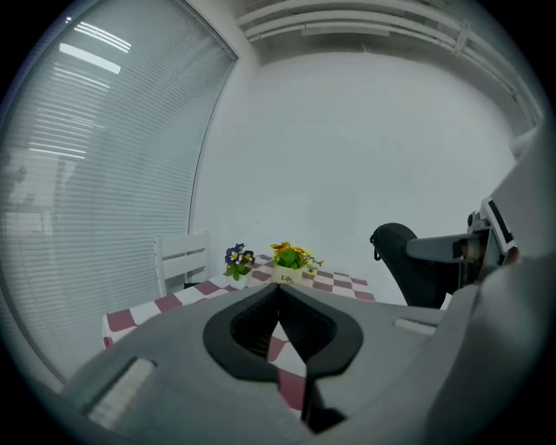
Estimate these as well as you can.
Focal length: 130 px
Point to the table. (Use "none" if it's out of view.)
(187, 300)
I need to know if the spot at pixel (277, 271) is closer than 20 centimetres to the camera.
no
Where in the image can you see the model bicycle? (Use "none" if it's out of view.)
none
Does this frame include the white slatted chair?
yes
